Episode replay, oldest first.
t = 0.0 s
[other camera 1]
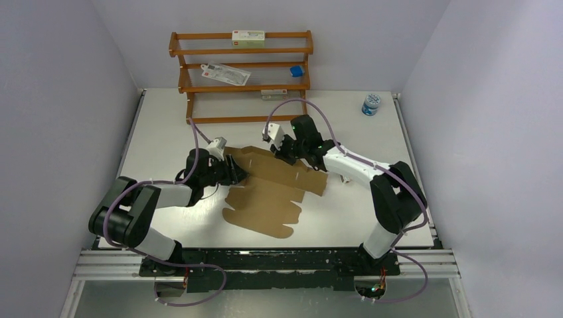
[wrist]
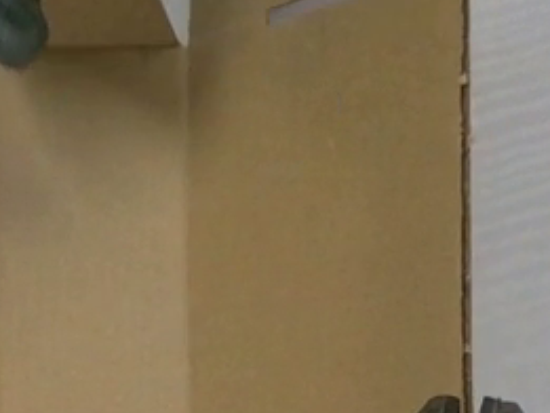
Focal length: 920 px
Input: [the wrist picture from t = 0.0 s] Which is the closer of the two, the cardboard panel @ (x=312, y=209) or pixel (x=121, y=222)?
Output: The cardboard panel @ (x=312, y=209)
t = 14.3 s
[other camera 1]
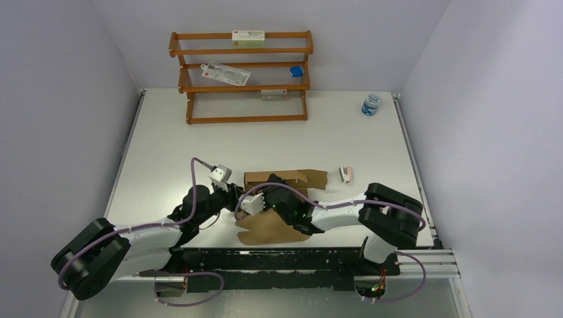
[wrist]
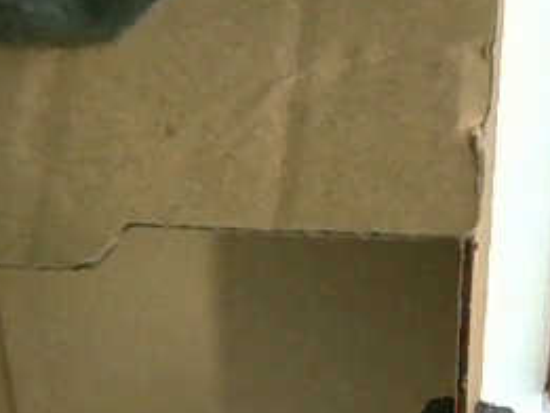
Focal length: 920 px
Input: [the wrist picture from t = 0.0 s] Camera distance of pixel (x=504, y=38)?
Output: 0.247 meters
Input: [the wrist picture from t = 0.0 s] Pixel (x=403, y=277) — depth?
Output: 0.185 meters
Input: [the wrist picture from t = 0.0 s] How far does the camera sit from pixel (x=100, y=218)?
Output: 0.245 meters
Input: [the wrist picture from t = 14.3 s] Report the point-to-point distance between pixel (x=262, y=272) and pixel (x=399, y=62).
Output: 0.102 meters
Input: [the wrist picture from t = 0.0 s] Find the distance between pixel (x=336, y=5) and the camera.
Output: 0.210 meters
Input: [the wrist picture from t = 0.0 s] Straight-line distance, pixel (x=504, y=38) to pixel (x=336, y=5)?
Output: 0.060 meters
